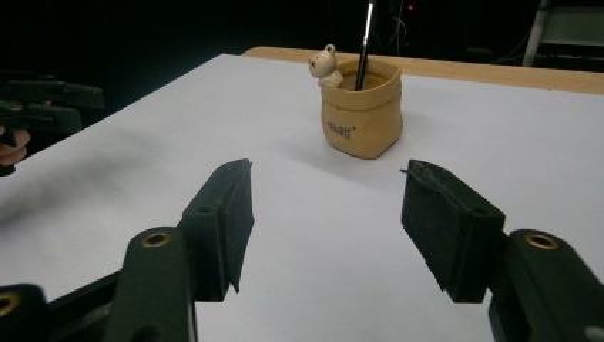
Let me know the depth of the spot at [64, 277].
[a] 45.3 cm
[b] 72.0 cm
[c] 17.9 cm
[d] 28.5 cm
d

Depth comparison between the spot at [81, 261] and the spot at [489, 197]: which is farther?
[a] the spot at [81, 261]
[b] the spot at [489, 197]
a

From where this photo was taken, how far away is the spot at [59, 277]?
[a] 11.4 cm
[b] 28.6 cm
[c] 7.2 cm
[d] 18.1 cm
b

